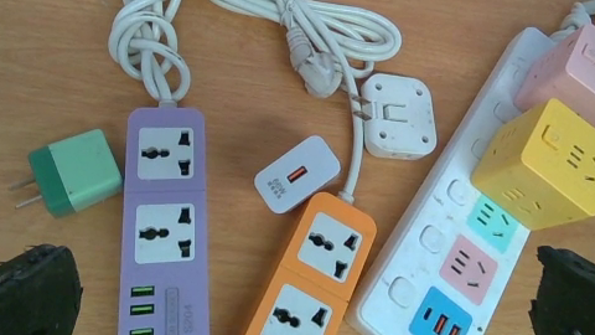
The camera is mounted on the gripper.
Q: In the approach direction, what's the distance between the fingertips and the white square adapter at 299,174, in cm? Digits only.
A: 17.4
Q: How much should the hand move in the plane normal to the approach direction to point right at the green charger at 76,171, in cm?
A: left: 13.8, then down: 9.2
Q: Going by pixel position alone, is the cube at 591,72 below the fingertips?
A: No.
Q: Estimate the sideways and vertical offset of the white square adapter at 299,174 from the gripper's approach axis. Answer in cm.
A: left: 0.4, then down: 9.5
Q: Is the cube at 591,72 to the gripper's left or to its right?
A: right
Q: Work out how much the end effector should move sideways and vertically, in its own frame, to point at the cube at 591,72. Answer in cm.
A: right: 20.2, then down: 5.7
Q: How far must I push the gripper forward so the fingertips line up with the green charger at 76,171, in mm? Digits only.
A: 170
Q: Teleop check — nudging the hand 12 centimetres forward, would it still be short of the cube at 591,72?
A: Yes.
